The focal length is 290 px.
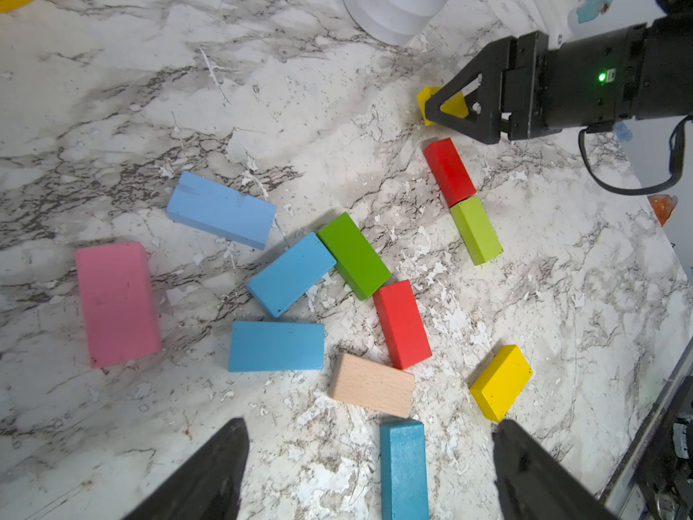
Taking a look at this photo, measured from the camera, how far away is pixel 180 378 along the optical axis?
18.0cm

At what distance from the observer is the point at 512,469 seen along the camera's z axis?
7.4 cm

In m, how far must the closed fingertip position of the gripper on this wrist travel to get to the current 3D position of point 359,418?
0.128

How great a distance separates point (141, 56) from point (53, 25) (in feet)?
0.152

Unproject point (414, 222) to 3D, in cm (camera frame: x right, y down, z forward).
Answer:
(6.4, -3.2, 26.8)

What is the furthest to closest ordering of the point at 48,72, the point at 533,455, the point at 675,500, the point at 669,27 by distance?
the point at 675,500, the point at 48,72, the point at 669,27, the point at 533,455

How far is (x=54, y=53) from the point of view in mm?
203

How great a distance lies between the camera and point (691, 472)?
28.9cm

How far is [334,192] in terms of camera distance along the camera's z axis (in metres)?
0.247

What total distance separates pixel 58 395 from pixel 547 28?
0.711 meters

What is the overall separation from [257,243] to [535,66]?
222mm

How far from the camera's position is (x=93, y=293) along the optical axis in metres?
0.165

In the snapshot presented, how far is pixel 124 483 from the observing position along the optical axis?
6.34 inches

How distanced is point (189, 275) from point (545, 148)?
439mm

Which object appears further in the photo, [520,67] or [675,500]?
[675,500]

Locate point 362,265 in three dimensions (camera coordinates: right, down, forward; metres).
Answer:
(0.014, 0.005, 0.222)

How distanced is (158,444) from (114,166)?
0.524 feet

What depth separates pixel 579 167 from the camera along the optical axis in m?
0.397

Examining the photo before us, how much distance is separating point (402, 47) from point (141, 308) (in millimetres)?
337

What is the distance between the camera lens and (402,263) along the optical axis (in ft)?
0.830

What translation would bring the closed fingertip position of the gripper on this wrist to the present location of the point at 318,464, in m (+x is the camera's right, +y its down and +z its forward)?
(-0.025, 0.075, 0.099)

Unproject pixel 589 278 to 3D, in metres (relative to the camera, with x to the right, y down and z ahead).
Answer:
(0.308, 0.022, 0.344)

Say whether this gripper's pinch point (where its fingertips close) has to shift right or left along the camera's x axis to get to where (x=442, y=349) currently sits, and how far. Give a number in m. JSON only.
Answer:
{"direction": "right", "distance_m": 0.077}

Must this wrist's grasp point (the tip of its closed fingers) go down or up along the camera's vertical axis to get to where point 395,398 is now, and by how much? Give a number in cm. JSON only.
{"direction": "down", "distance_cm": 4.1}

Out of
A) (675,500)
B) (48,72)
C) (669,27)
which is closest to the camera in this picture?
(669,27)

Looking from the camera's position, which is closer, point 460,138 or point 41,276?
point 41,276

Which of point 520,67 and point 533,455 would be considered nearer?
point 533,455
